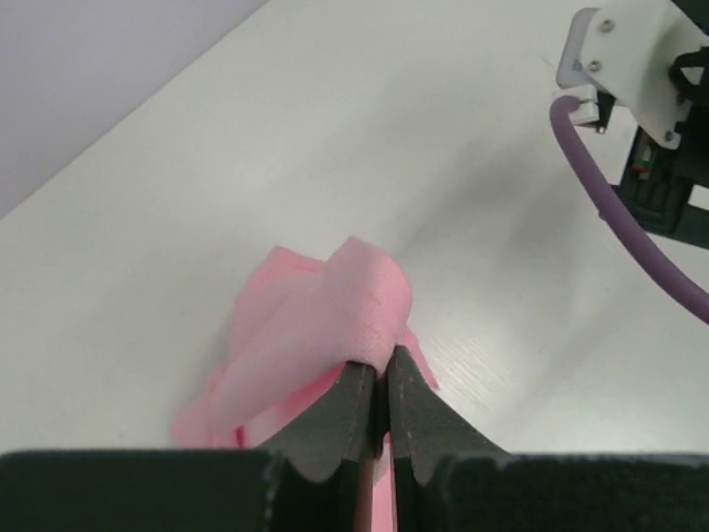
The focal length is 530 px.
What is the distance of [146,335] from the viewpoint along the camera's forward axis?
1.542 feet

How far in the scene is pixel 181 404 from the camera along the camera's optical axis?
17.92 inches

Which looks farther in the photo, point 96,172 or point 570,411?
point 96,172

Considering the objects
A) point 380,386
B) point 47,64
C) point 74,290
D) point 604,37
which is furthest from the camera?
point 74,290

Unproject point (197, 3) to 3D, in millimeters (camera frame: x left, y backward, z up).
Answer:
(138, -489, 232)

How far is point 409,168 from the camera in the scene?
50.8 centimetres

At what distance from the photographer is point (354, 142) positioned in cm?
51.5

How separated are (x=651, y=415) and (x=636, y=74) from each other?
12.76 inches

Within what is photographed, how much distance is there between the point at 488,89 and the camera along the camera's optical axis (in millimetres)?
529

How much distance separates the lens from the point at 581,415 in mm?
448

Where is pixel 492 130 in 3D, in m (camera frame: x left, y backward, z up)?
(-0.135, -0.518, 0.132)

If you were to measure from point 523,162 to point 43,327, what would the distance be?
0.46m

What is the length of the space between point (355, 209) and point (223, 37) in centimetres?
22.3

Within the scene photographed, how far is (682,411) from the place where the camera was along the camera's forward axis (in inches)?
17.63

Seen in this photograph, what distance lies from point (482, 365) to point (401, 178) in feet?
0.62

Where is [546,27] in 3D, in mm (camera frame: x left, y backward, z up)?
(-199, -548, 246)

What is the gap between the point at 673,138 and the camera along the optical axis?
277mm

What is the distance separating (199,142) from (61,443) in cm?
29.1

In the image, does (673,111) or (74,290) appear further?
(74,290)

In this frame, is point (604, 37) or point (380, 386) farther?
point (604, 37)

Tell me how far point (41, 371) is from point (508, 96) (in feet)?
1.64

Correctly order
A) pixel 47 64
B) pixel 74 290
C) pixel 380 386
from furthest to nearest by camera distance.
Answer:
1. pixel 74 290
2. pixel 47 64
3. pixel 380 386

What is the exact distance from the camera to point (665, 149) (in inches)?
11.16
